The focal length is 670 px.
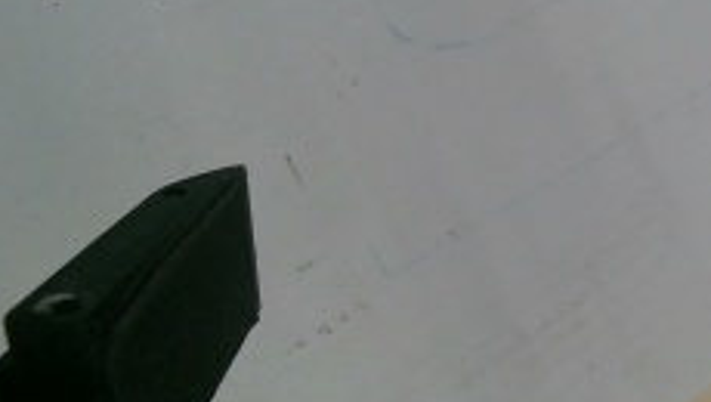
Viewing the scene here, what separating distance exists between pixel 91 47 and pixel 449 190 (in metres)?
0.16

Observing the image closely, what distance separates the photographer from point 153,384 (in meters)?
0.08

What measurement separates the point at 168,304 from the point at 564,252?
244 millimetres

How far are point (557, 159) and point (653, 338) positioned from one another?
0.10 metres

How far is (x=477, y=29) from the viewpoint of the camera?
29.3cm

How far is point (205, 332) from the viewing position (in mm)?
90

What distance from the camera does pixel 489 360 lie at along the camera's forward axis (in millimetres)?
293

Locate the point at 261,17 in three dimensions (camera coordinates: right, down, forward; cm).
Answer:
(-3.8, -7.7, 28.8)

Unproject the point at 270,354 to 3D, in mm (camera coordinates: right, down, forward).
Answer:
(-33, 62, 288)

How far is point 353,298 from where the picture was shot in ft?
0.95

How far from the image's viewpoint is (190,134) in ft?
0.94

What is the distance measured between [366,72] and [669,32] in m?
0.15

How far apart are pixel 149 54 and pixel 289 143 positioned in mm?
65

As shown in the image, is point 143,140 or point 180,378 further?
point 143,140

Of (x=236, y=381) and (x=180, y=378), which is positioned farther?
(x=236, y=381)

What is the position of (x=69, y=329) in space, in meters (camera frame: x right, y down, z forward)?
(-0.026, 0.012, 0.068)

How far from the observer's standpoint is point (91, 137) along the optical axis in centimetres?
28.4

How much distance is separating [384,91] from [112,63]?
10.9cm

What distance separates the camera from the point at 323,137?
289 mm

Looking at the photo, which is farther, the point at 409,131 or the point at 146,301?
the point at 409,131

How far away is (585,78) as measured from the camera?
29.5 centimetres
